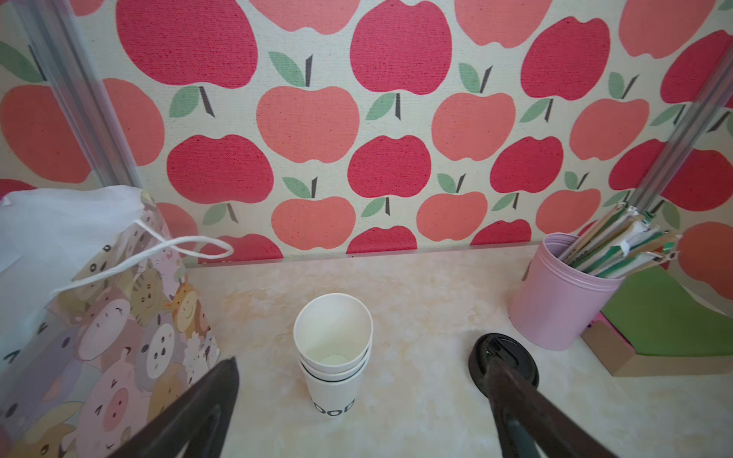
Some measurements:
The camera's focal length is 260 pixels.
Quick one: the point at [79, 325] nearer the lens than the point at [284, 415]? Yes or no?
yes
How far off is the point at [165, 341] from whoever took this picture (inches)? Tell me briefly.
Somewhere near 10.6 inches.
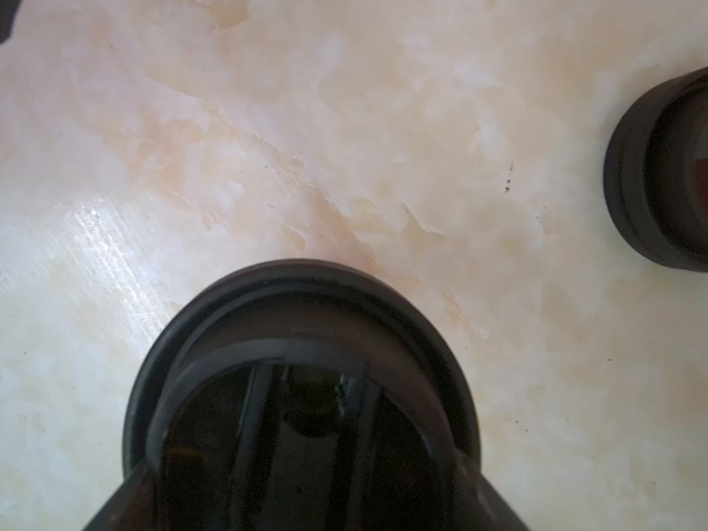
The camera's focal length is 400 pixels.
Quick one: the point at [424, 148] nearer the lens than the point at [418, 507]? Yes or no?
no
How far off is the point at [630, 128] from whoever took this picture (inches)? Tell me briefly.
Somewhere near 8.3 inches.
